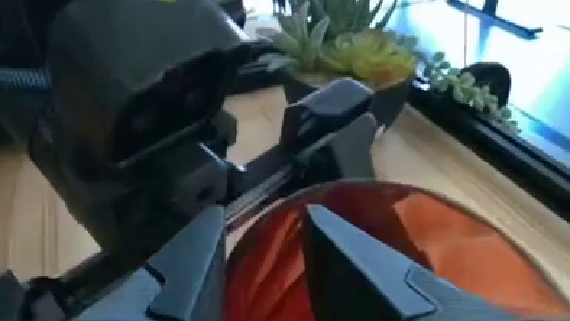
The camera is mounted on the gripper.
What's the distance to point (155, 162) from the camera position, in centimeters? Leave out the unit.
15.3
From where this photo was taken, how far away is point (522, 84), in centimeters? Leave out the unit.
238.4
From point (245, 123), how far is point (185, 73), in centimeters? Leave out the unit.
28.4
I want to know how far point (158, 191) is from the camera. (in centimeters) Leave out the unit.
15.3
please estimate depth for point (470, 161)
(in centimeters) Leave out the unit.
37.6
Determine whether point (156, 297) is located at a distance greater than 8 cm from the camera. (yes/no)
no
